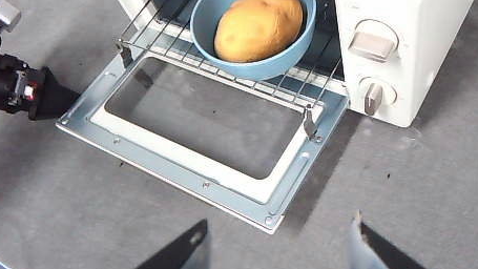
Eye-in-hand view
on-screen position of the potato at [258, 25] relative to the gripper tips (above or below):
Above
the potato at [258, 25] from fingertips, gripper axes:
Left 1.9cm, then up 1.5cm, then forward 31.5cm
